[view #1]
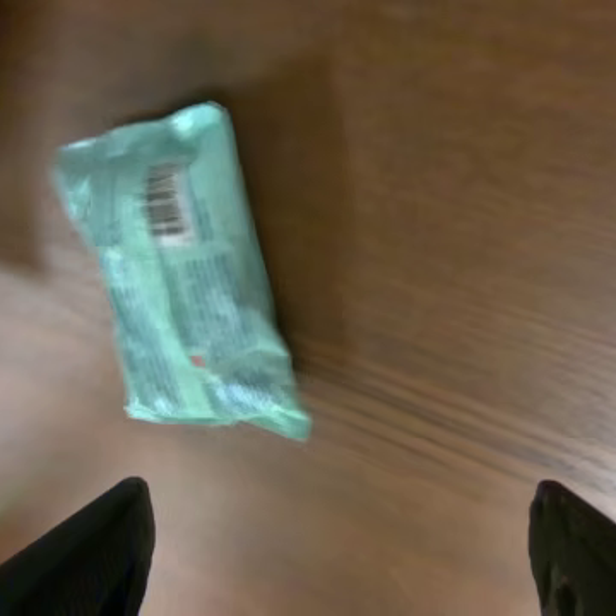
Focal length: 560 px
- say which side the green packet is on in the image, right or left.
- Left.
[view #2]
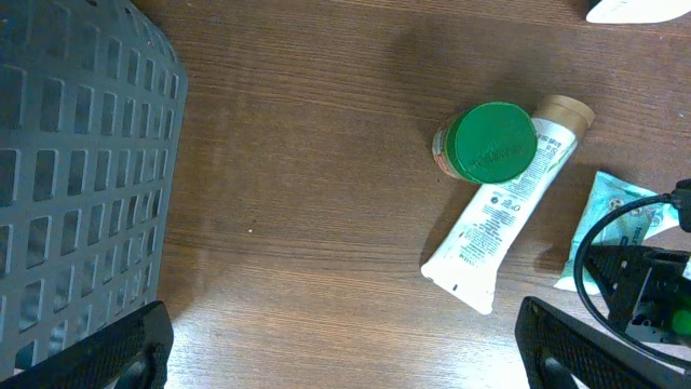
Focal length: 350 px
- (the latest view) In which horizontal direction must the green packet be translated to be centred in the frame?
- Left.
